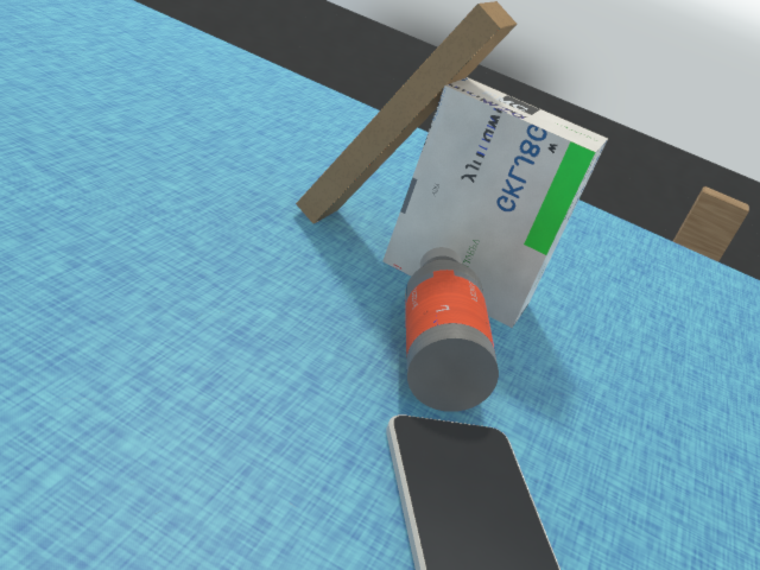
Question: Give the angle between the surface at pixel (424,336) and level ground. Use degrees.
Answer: 57°

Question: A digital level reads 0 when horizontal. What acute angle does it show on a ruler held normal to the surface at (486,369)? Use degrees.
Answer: 0°

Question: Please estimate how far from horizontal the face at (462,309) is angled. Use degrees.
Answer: 2°

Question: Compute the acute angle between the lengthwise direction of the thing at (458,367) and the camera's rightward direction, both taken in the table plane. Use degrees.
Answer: 89°

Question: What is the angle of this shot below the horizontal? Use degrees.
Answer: 29°

